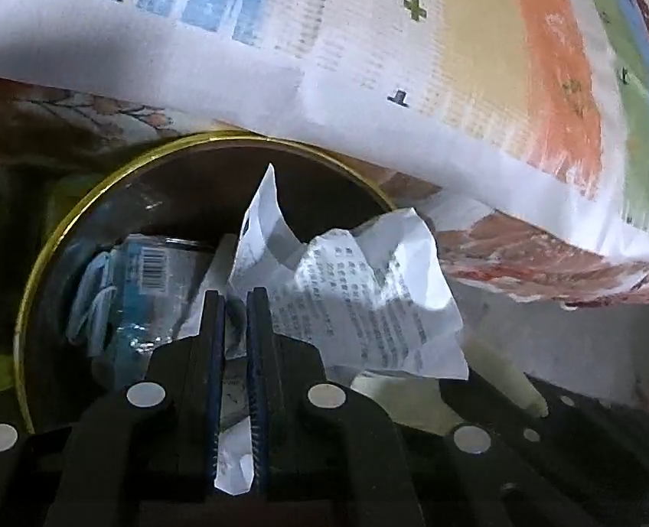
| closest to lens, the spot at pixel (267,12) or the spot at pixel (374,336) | spot at pixel (374,336) |
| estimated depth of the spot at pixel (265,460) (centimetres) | 7.3 |
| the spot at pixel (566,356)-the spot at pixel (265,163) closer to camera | spot at pixel (265,163) |
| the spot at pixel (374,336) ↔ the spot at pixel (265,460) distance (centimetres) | 6.2 |
